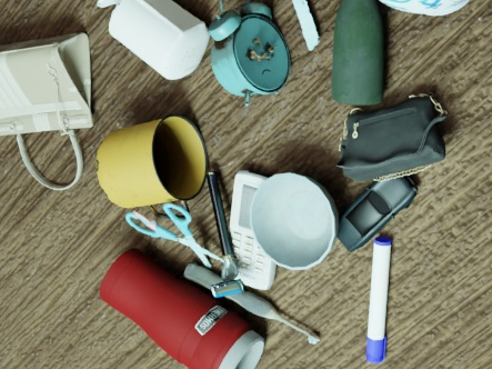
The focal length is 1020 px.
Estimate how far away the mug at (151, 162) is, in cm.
120.5
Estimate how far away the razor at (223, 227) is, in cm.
118.7
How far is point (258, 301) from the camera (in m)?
1.20
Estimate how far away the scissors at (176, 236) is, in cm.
119.7
